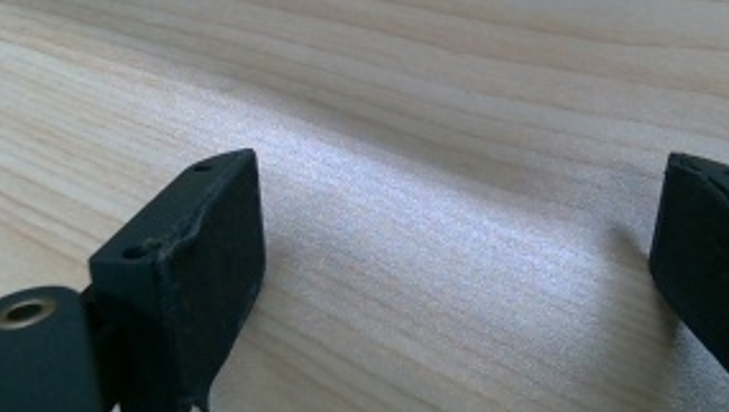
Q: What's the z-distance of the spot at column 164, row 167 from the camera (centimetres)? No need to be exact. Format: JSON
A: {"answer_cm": 12}
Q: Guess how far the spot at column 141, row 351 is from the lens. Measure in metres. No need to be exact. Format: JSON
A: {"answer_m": 0.07}
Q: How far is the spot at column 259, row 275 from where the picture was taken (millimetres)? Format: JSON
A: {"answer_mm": 103}
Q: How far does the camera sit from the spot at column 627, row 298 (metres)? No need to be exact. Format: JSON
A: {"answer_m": 0.10}
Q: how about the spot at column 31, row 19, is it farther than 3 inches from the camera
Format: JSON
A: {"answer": true}
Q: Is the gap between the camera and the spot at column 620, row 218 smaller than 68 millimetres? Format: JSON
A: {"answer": false}
